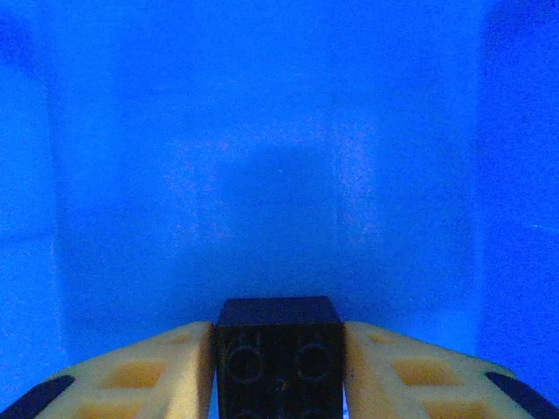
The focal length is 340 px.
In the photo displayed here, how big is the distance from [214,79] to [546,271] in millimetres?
97

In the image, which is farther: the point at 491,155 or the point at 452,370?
the point at 491,155

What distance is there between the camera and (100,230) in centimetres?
9.9

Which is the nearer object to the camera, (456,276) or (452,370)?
(452,370)

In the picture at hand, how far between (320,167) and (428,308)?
5.3 cm

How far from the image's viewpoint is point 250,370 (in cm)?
8.1

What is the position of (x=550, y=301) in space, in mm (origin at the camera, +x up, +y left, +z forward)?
(-21, -65, 79)

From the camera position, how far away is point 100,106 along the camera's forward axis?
0.311 ft

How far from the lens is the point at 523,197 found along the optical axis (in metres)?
0.086

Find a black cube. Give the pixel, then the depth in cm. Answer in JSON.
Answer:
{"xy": [279, 357], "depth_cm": 8.2}

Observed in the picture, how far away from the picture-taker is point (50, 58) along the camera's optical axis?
0.093 metres

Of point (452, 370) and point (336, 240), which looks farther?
point (336, 240)

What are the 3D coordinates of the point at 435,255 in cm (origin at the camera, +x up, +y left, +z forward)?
(-1.3, -4.7, 10.1)

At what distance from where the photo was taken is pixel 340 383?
0.270 feet

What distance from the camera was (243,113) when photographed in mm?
96

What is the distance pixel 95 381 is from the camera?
0.062m

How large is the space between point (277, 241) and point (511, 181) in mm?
65

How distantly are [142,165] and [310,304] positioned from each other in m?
0.061
